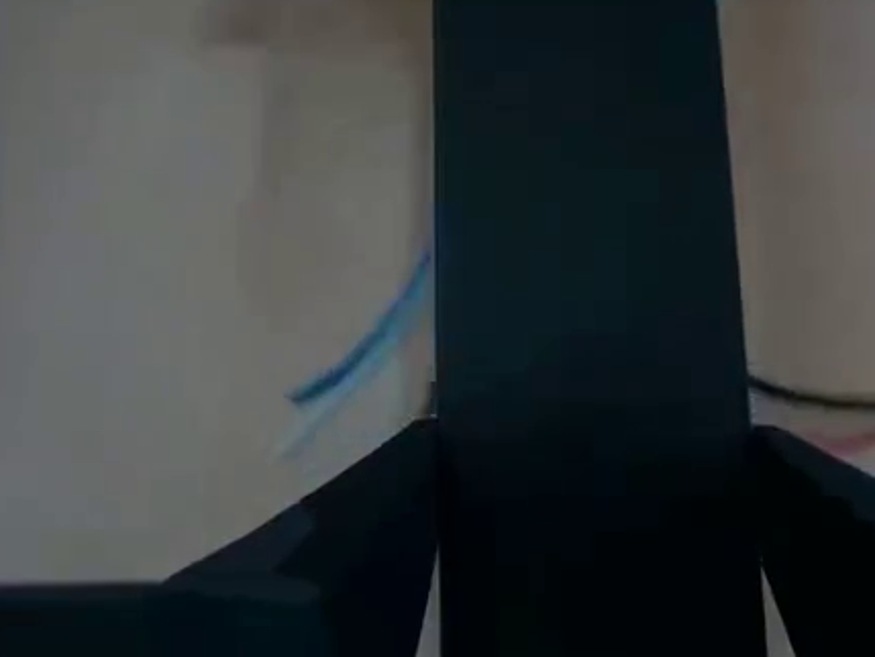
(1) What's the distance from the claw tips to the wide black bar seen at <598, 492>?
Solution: approx 1.5cm
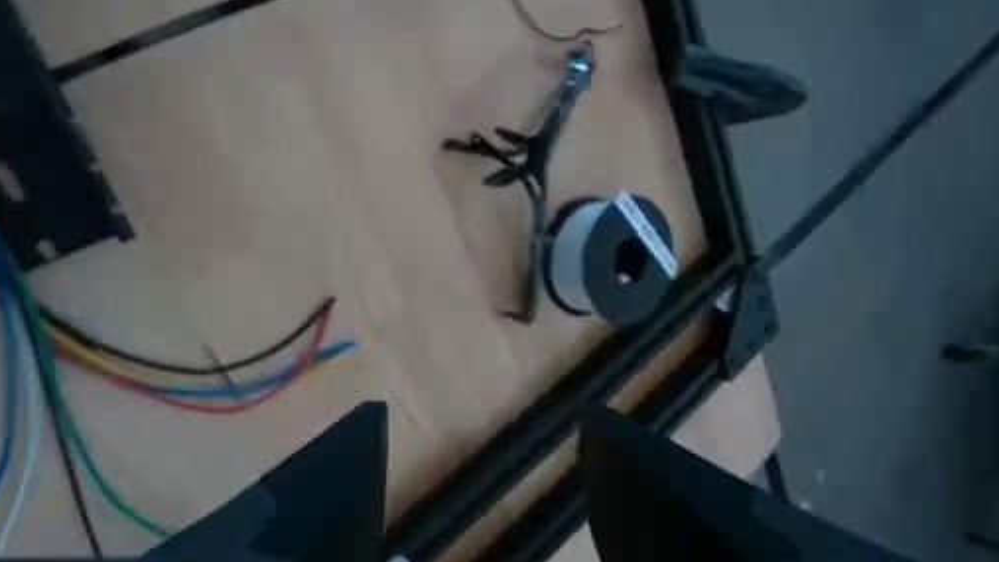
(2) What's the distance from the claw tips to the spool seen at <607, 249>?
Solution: approx 24.7cm
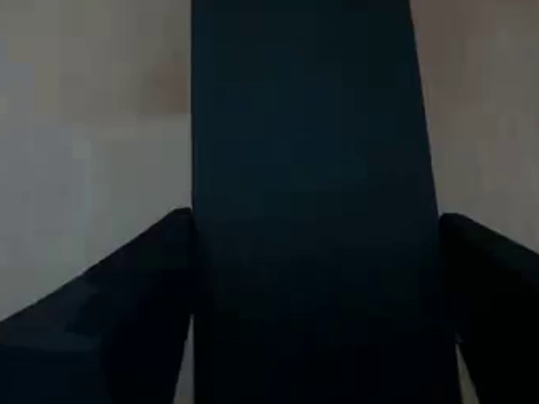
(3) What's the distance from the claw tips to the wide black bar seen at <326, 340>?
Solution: approx 2.4cm
